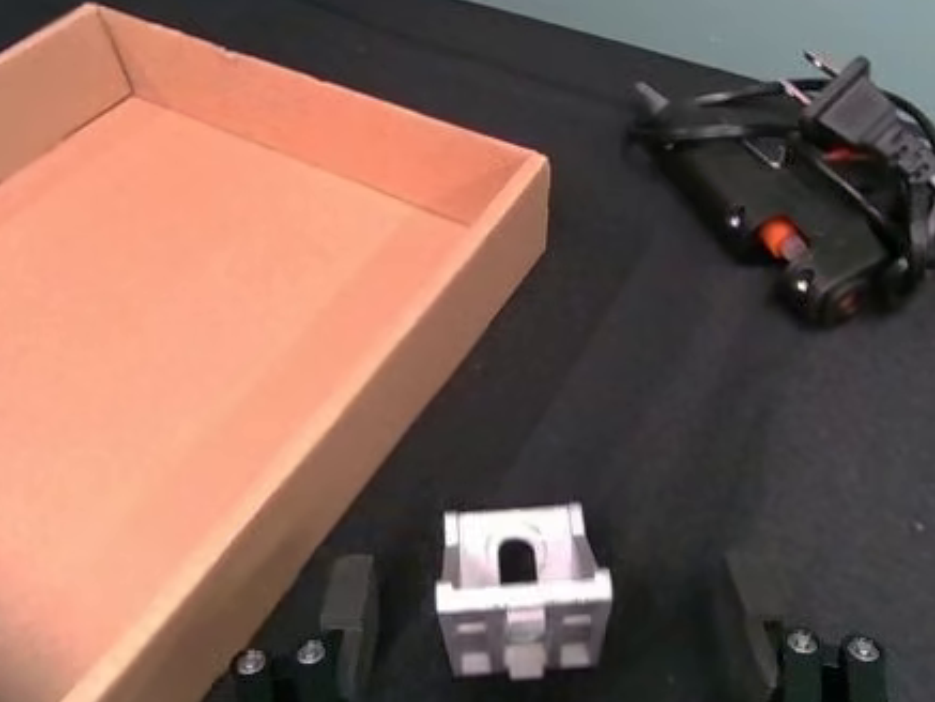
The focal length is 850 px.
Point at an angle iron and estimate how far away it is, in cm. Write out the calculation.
Position in the image: (527, 591)
Edge pixels: (434, 600), (611, 587)
Apparent span = √((611 - 434)² + (600 - 587)²) = 177 px
Physical span ≈ 3.6 cm
Distance from the camera = focal length · physical span / apparent span = 850 · 3.6 / 177 = 17.3 cm
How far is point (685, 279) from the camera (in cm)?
27.6
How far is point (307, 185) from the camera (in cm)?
30.9
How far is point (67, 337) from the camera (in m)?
0.262
